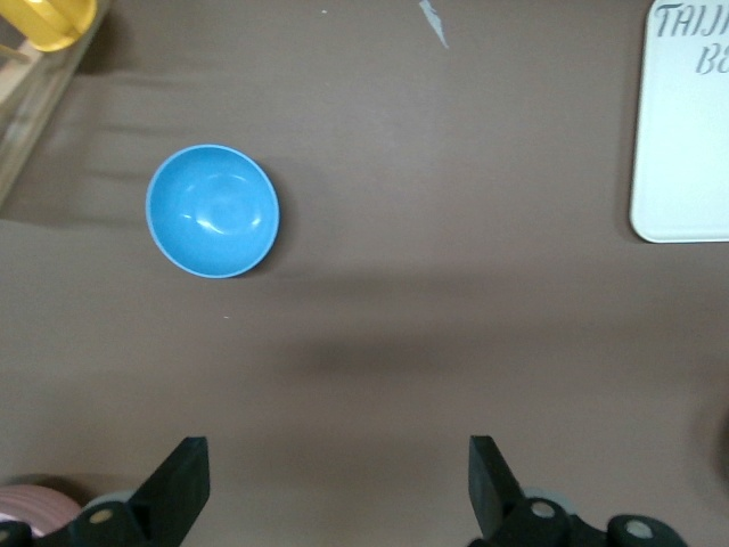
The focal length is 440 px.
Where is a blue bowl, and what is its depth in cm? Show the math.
Pixel: (211, 199)
Opposite edges: (146, 211), (278, 211)
Apparent span = 278 - 146 = 132 px
Real span ≈ 13.4 cm
Depth = focal length * real span / apparent span = 440 * 13.4 / 132 = 44.7 cm
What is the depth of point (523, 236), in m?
0.500
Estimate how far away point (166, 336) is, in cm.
52.4
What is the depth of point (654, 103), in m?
0.472
